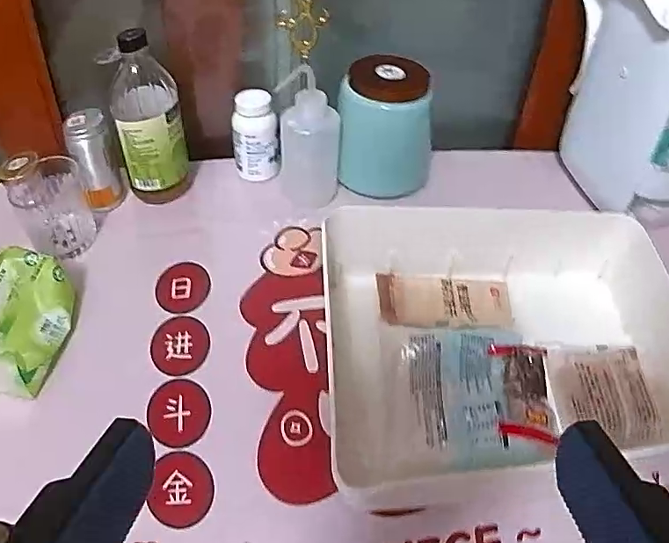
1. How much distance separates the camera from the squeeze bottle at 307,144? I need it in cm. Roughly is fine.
54
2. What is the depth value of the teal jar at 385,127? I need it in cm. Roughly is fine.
54
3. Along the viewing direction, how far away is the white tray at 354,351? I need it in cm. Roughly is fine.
48
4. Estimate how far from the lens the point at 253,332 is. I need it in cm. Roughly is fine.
49
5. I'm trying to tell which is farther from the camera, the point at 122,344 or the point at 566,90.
point at 566,90
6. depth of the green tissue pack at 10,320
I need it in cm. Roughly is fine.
43
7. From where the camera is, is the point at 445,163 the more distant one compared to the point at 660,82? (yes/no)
yes
